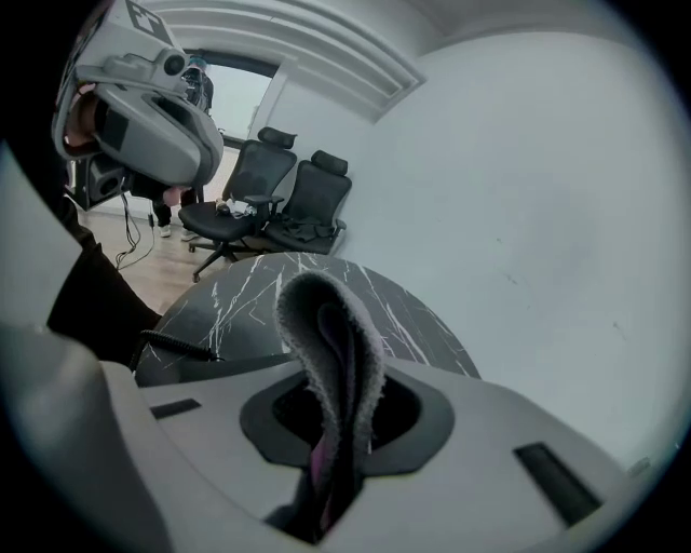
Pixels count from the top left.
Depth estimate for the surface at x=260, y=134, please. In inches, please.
Somewhere near 37.8 inches.

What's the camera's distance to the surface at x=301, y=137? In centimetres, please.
The depth is 119.2 centimetres.

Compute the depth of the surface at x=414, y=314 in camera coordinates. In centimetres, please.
I'd estimate 51.1 centimetres.

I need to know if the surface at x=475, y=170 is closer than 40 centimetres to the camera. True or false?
False

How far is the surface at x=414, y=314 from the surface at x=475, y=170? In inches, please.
About 26.2 inches, straight-line.

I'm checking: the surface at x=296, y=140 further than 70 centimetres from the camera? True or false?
True

